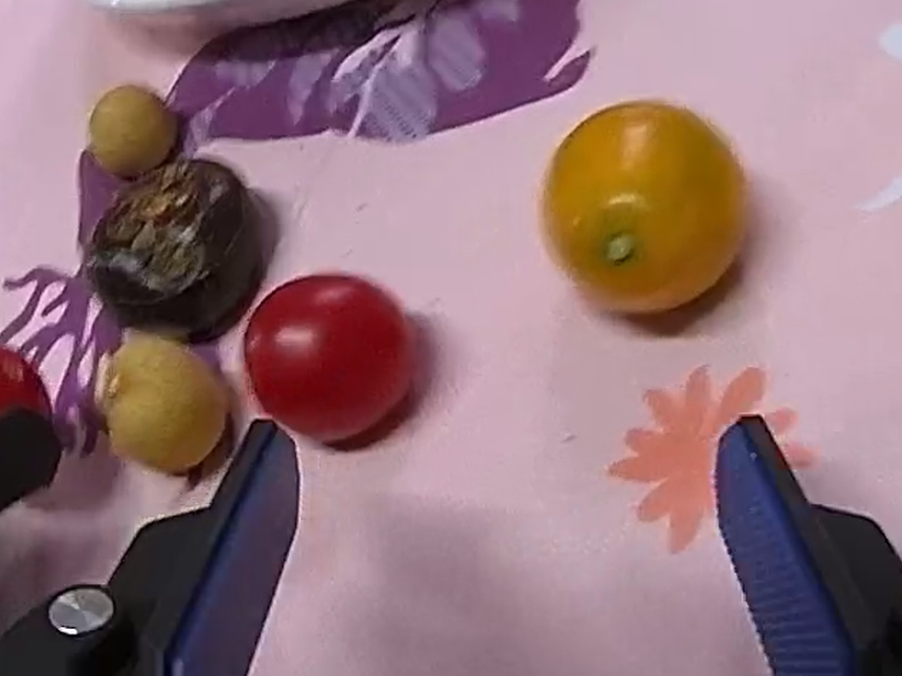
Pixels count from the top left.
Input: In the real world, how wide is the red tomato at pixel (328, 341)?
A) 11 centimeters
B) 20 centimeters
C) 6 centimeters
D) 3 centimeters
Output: D)
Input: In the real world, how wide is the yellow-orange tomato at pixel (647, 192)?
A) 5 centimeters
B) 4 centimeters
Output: B)
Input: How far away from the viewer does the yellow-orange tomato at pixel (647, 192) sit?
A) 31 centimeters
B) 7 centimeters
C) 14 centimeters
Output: C)
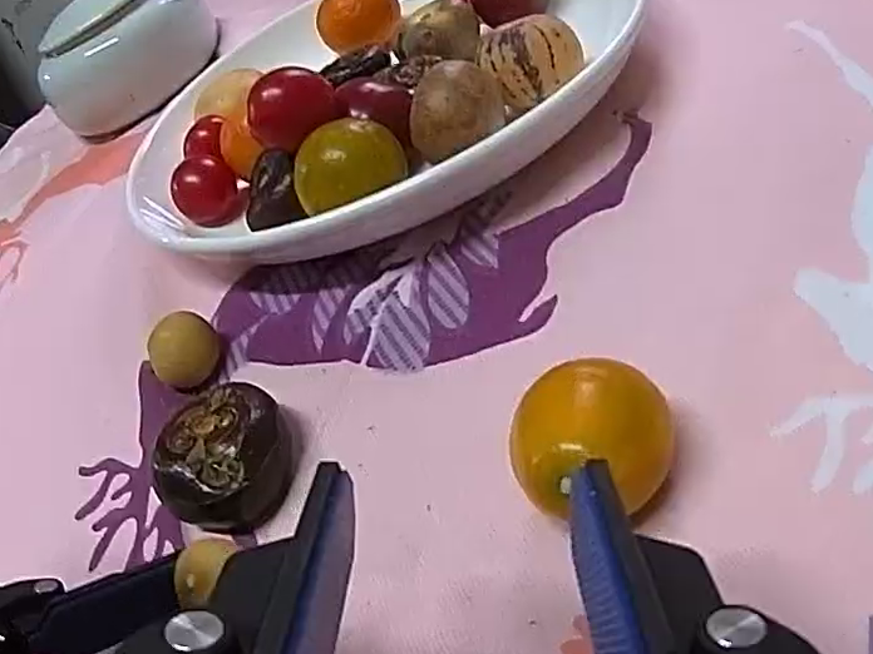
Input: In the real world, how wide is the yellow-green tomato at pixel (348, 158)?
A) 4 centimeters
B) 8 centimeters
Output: A)
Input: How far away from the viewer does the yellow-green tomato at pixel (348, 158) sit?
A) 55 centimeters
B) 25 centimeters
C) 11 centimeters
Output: B)
